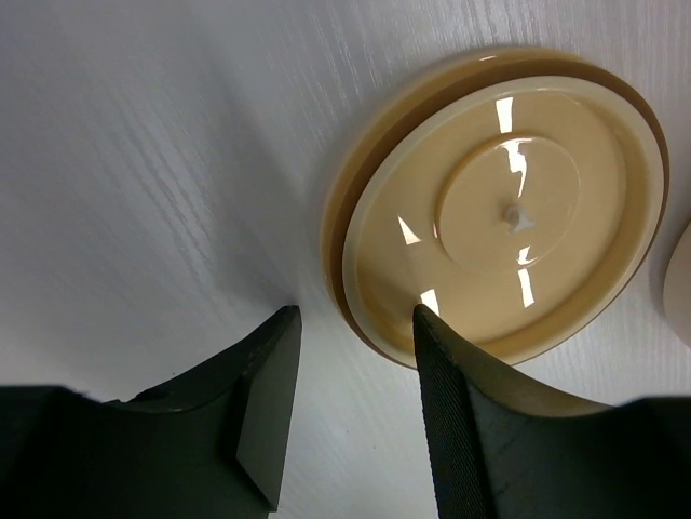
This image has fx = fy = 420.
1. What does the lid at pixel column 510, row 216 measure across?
4.2 in
